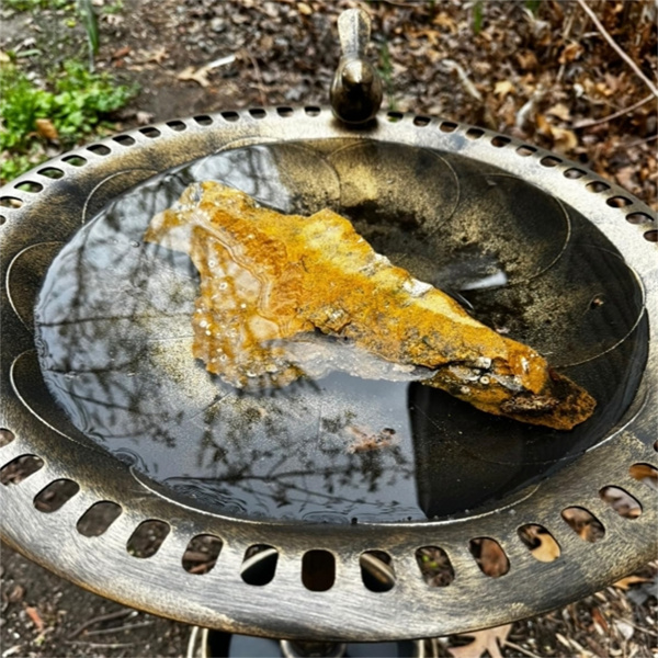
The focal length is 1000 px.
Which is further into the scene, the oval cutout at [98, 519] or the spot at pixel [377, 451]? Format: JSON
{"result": "oval cutout at [98, 519]"}
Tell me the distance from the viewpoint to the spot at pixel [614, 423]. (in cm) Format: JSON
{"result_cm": 40.6}
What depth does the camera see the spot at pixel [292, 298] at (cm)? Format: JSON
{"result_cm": 44.0}
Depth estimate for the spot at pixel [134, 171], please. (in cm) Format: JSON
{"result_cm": 51.6}
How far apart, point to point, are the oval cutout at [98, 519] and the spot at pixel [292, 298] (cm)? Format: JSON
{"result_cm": 26.8}
